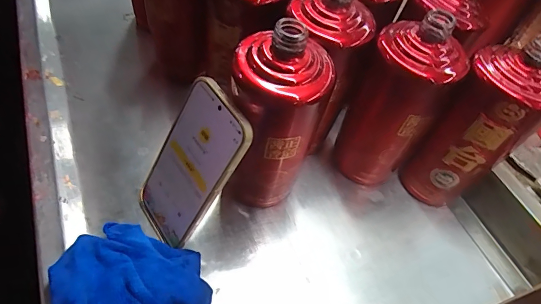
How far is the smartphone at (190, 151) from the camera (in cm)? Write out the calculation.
Edge pixels: (229, 99), (159, 239)
Real size parallel to the image plane: about 13.9 cm
Size in the image = sqrt((229 - 159)^2 + (239 - 99)^2) = 157 px
Focal length: about 380 px
Depth = focal length * real size / size in the image = 380 * 13.9 / 157 = 33.6 cm
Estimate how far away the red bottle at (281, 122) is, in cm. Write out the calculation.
Edge pixels: (282, 18), (279, 202)
Real size parallel to the image plane: about 16.6 cm
Size in the image = sqrt((282 - 279)^2 + (202 - 18)^2) = 184 px
Depth = focal length * real size / size in the image = 380 * 16.6 / 184 = 34.3 cm
